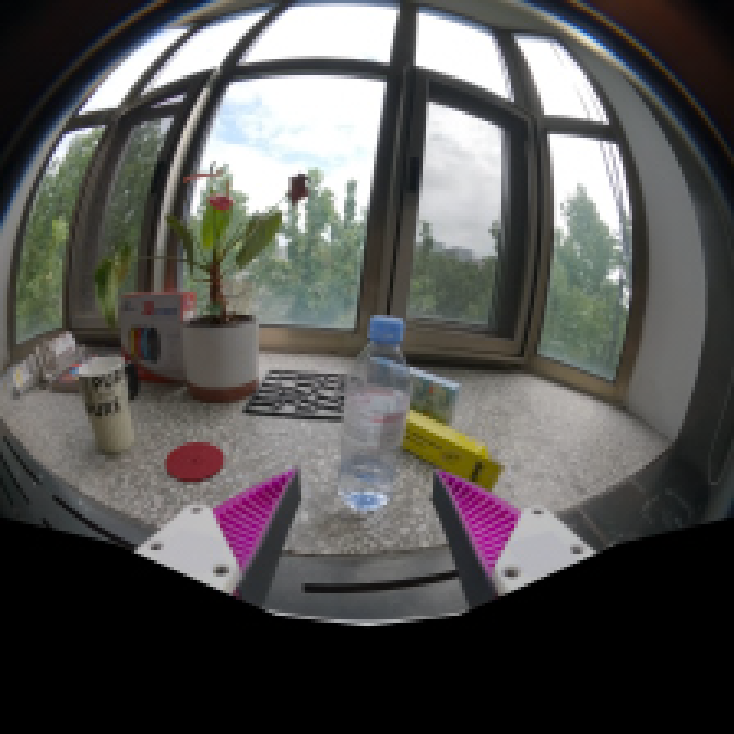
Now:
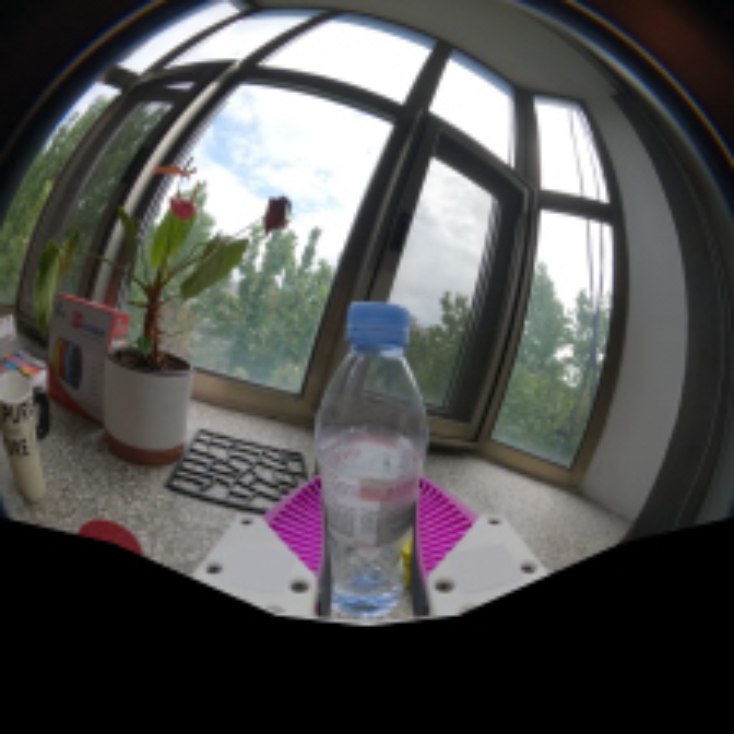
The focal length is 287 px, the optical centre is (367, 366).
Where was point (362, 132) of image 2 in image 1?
[358, 96]
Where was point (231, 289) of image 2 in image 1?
[280, 255]
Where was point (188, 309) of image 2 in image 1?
[241, 281]
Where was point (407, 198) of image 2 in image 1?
[414, 144]
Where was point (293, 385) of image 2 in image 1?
[348, 323]
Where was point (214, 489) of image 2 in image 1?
[284, 407]
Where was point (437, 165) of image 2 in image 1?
[436, 109]
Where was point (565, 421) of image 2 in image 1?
[604, 334]
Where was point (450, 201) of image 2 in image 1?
[458, 139]
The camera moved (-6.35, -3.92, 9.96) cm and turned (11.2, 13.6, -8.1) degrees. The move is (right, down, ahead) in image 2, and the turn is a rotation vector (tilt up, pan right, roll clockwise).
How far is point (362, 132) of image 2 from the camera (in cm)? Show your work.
Same point in image 1: (358, 96)
Lens distortion: too large to triangulate
Depth by eye ≈ 71.9 cm
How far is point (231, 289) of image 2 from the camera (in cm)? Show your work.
Same point in image 1: (280, 255)
Lens distortion: too large to triangulate
Depth by eye ≈ 70.2 cm
